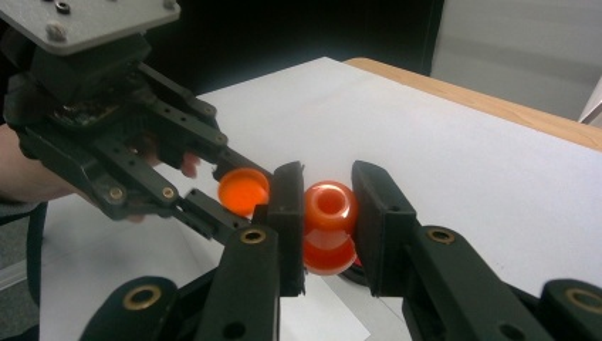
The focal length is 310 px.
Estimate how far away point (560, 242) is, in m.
0.24
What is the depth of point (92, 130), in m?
0.15
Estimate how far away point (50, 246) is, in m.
0.27
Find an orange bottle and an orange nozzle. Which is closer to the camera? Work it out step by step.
Orange bottle: pixel (331, 202), depth: about 9.6 cm
Orange nozzle: pixel (243, 189), depth: about 16.2 cm
Comparison: 9.6 < 16.2
Closer to the camera: orange bottle
